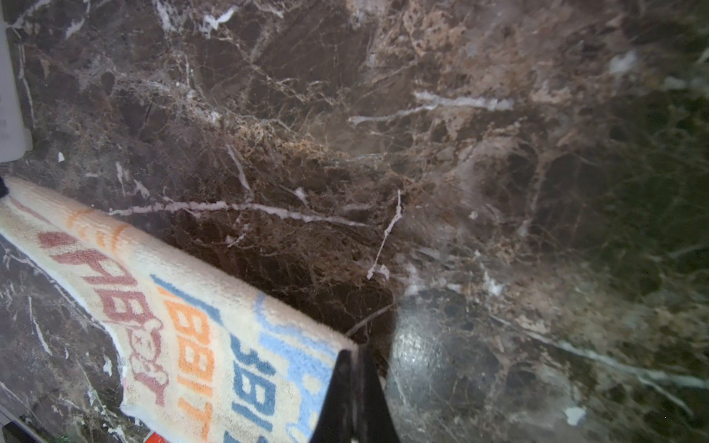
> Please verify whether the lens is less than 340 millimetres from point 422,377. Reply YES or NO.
YES
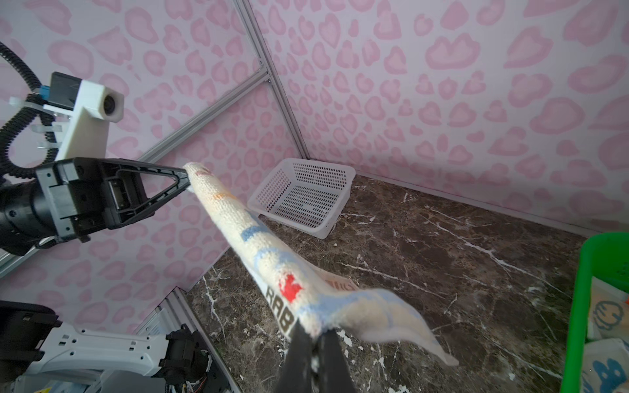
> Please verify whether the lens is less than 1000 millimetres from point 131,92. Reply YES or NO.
YES
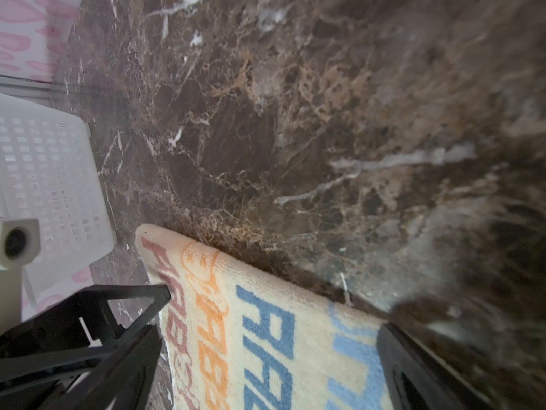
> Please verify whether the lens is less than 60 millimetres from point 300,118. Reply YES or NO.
NO
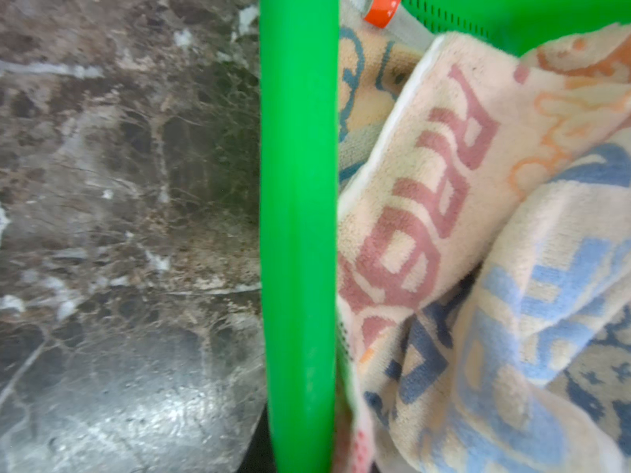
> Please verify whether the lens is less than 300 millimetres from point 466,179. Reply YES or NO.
YES
